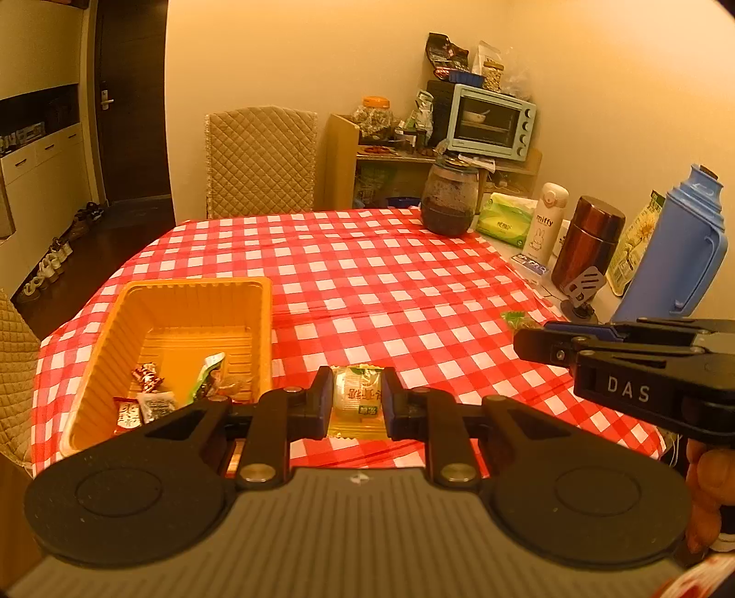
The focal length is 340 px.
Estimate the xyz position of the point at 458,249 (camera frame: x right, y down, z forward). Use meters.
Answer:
(0.217, -0.089, 0.715)

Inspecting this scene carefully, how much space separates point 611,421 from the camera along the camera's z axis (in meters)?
0.353

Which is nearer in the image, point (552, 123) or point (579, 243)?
point (579, 243)

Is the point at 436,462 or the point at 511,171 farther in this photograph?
the point at 511,171

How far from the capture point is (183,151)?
1279 mm

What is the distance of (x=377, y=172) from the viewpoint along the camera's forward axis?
5.167ft

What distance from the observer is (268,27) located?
1084mm

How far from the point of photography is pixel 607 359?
0.349ft

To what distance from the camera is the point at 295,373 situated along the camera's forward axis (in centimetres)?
40.0

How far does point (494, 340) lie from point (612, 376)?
15.76 inches

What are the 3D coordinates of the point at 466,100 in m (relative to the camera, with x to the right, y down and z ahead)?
(0.443, -0.778, 1.199)

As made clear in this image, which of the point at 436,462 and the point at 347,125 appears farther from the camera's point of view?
the point at 347,125

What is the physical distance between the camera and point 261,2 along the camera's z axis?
1005mm

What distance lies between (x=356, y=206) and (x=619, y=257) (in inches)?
38.22

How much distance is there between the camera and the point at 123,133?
2.306 metres

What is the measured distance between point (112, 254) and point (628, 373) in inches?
102.31

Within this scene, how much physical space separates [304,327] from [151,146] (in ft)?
9.773

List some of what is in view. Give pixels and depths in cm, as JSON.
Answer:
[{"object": "orange tray", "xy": [138, 299], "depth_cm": 40.0}, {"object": "yellow-and-green wrapped snack", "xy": [357, 396], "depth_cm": 13.3}]
